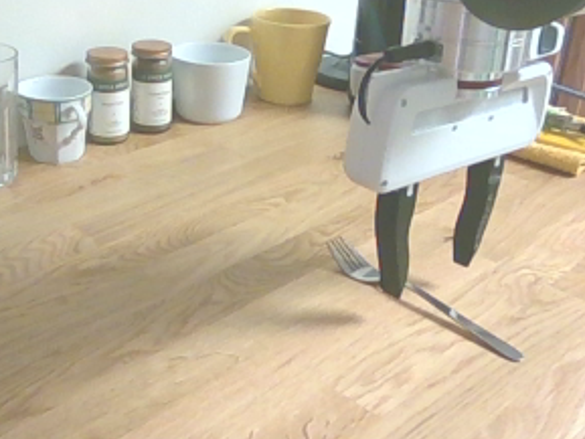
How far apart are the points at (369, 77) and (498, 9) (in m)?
0.114
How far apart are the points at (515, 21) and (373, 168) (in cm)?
14.5
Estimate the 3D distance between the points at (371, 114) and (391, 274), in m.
0.146
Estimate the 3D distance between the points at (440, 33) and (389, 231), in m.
0.151
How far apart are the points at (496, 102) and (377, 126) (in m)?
0.128
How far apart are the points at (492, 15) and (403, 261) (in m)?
0.227
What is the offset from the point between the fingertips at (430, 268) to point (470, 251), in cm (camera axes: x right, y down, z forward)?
3.7, -1.2, 1.4
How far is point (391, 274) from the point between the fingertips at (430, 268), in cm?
4.9
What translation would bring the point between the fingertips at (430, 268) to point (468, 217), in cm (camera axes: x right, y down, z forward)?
3.4, -4.1, 0.9
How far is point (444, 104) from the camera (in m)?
0.554
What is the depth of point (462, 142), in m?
0.577
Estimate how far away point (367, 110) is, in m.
0.526
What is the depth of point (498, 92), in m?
0.590
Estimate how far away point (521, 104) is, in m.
0.609
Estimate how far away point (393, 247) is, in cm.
59.3
